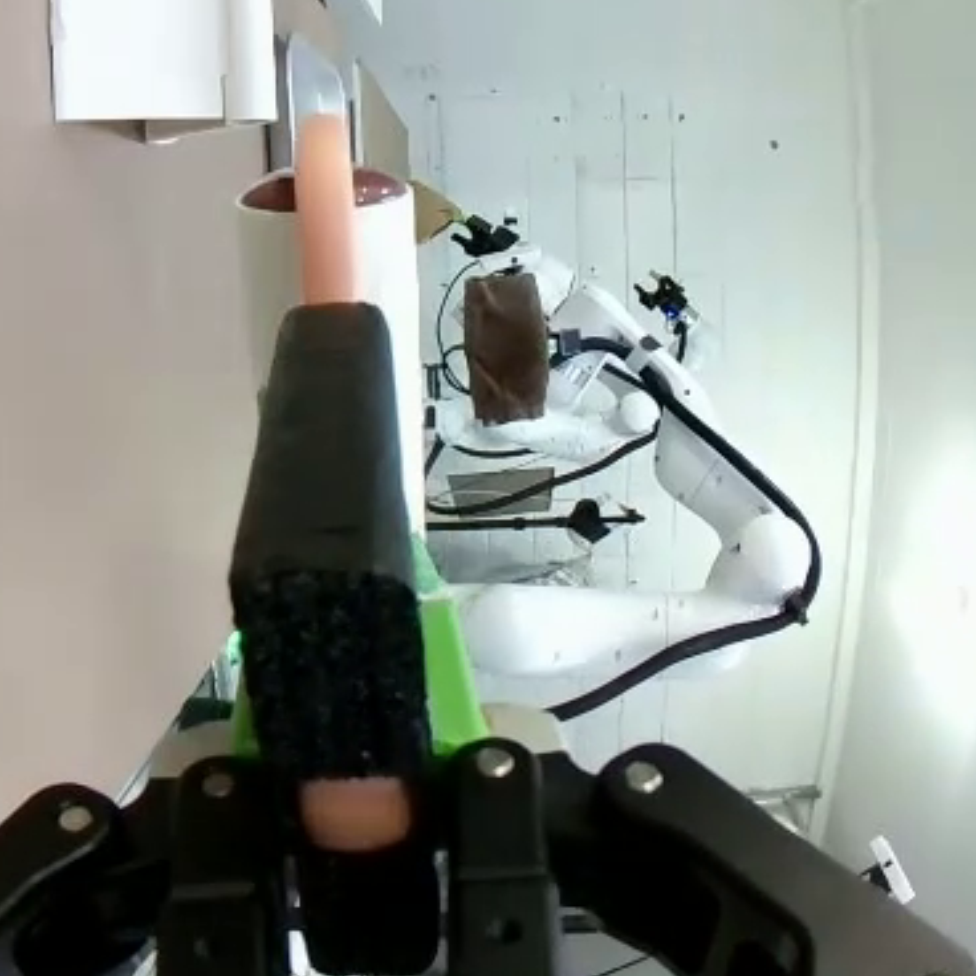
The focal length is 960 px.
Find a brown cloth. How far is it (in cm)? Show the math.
Position in the image: (505, 308)
Endpoints: (498, 275), (514, 420)
Span in the image = √((514 - 498)² + (420 - 275)²) = 146 px
Actual span ≈ 15.5 cm
Depth = focal length × actual span / span in the image = 960 × 15.5 / 146 = 101.9 cm
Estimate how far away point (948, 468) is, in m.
3.08
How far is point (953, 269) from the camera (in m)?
2.98
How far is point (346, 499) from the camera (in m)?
0.11
